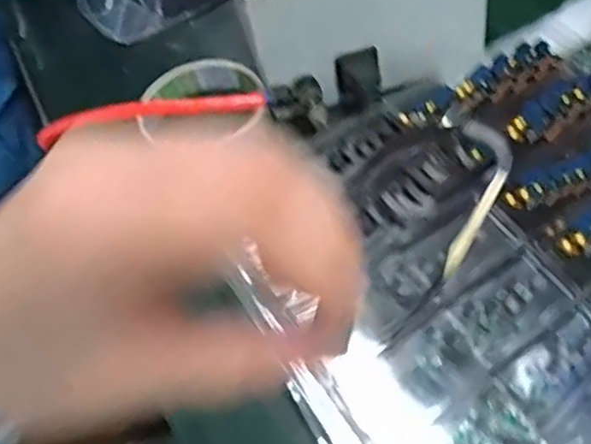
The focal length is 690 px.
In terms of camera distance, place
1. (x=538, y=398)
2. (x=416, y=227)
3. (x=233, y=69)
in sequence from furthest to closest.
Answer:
(x=233, y=69) → (x=416, y=227) → (x=538, y=398)

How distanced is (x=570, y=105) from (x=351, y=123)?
135 mm

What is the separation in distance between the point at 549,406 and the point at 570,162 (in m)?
0.15

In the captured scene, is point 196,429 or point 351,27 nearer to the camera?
point 196,429

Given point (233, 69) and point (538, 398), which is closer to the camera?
point (538, 398)

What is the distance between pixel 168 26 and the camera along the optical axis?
22.89 inches

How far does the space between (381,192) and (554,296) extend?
0.358ft

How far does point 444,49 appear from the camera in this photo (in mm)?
457

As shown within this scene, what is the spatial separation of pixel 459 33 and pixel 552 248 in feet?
0.58

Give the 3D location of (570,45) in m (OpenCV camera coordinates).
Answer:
(0.193, -0.125, 0.459)

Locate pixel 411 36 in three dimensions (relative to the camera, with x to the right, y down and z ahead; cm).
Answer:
(7.8, -12.3, 44.8)

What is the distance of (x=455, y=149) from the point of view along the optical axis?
38.6cm

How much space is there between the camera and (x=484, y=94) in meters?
0.41

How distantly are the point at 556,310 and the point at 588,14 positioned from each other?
0.847 feet

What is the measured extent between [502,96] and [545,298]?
14.2cm

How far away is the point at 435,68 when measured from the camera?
0.47 metres

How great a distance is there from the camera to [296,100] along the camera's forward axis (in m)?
0.44

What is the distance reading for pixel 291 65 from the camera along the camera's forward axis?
1.465ft

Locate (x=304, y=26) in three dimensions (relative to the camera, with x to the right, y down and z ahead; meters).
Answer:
(0.007, -0.121, 0.429)

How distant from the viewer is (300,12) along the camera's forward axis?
41.9 cm

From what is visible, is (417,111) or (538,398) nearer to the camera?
(538,398)

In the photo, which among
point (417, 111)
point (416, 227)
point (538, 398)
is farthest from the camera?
point (417, 111)

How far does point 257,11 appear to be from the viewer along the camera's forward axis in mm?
410
